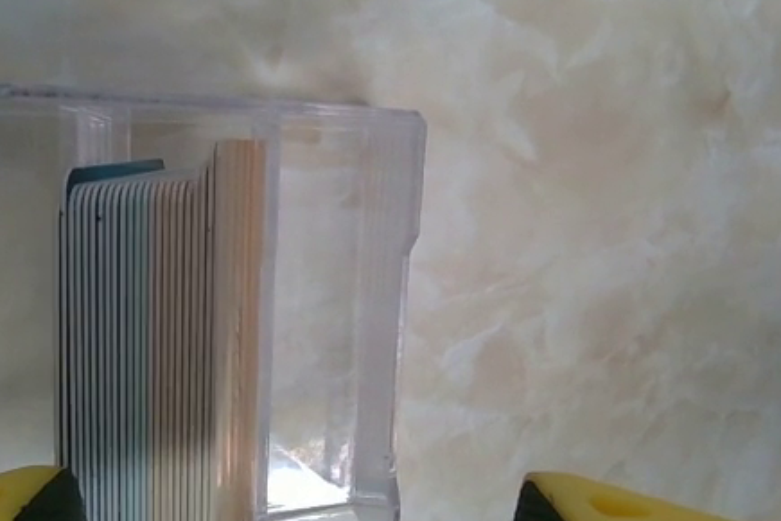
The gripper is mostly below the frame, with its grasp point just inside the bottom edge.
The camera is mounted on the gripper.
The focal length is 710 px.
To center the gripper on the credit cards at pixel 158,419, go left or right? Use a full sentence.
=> Relative to my fingers, the credit cards at pixel 158,419 is on my left.
